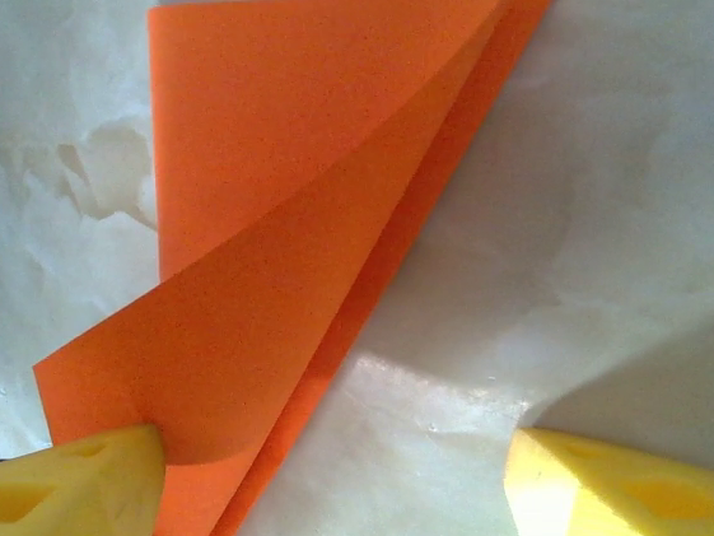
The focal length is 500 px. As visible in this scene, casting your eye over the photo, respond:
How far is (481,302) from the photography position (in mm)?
90

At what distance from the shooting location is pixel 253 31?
9.5 cm

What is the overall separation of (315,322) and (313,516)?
0.205 feet

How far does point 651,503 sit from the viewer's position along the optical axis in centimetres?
7.3

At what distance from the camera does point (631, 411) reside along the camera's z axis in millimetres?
82

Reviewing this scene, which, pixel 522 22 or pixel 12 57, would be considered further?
pixel 12 57

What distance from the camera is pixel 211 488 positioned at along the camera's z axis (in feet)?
0.37

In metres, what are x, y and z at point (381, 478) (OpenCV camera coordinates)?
(0.005, 0.047, 0.112)

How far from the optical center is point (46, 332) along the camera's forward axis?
0.17 meters

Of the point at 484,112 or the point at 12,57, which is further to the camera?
the point at 12,57

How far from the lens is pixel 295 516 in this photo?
0.13 metres

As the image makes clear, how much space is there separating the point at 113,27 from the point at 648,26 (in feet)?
0.37

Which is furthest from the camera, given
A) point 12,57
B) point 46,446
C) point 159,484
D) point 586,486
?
point 46,446

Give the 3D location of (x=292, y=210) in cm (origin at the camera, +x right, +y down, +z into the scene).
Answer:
(-1.1, -0.9, 8.2)

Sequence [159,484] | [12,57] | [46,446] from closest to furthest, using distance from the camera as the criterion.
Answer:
[159,484], [12,57], [46,446]

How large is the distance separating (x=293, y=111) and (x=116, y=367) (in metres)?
0.06

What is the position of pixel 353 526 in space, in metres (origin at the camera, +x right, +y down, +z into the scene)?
(-0.001, 0.062, 0.120)

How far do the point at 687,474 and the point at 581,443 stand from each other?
0.048ft

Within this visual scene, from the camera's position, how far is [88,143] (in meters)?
0.13

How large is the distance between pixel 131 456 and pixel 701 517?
0.269ft

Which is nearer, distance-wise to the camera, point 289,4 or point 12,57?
point 289,4

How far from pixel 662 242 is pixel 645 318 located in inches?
0.48

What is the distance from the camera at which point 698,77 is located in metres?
0.07
